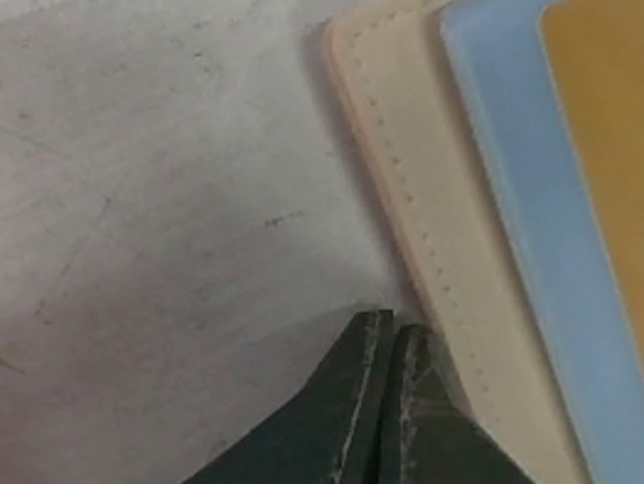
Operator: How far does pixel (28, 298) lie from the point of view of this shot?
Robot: 13.5 centimetres
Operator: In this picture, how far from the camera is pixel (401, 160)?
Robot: 14.7 centimetres
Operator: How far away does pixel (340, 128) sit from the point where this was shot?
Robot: 14.5 centimetres
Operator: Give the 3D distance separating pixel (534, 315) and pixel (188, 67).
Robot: 6.6 centimetres
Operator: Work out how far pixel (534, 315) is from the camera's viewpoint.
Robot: 15.4 centimetres
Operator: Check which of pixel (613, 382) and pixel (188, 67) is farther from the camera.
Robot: pixel (613, 382)
